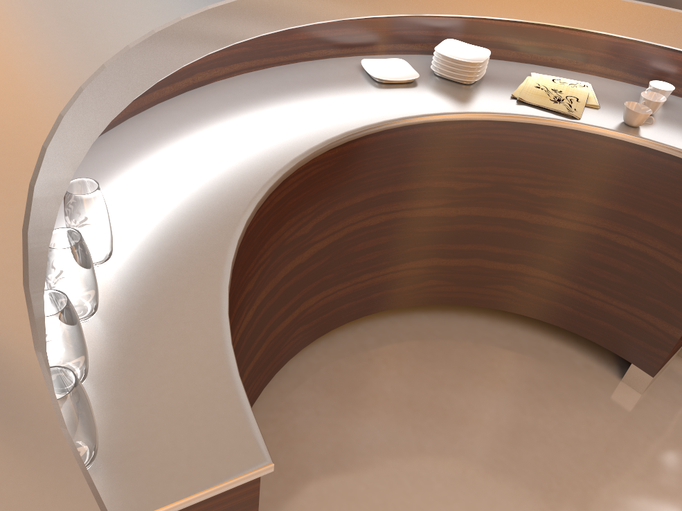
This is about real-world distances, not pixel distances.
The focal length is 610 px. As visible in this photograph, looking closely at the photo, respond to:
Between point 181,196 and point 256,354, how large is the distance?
553mm

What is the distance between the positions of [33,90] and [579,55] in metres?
1.66

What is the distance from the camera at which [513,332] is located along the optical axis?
2195 millimetres

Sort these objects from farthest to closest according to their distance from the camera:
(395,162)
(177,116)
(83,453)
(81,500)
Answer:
(395,162) → (177,116) → (83,453) → (81,500)

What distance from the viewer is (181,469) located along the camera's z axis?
75 centimetres

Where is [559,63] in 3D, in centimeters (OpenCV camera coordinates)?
(71, -62, 198)

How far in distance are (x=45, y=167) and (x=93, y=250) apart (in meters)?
0.24

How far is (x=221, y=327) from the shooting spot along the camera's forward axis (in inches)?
37.1

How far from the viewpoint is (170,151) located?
1320mm

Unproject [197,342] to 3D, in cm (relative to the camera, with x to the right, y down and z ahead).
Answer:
(-21, 13, 91)

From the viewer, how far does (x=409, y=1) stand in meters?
1.63

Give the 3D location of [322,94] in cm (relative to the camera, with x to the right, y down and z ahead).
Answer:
(-5, -43, 163)

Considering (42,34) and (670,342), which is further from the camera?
(670,342)

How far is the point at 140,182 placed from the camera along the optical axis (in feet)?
3.99

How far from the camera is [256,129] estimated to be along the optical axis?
4.72ft

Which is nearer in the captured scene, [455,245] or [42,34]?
[42,34]

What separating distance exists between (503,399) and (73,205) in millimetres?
1480

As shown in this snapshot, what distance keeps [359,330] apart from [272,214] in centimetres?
85

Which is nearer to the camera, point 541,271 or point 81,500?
point 81,500

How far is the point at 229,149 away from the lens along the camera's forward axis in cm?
136

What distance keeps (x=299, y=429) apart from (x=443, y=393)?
48cm

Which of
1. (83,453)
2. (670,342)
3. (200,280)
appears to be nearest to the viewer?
(83,453)

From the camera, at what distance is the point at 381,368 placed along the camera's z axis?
1.99 m
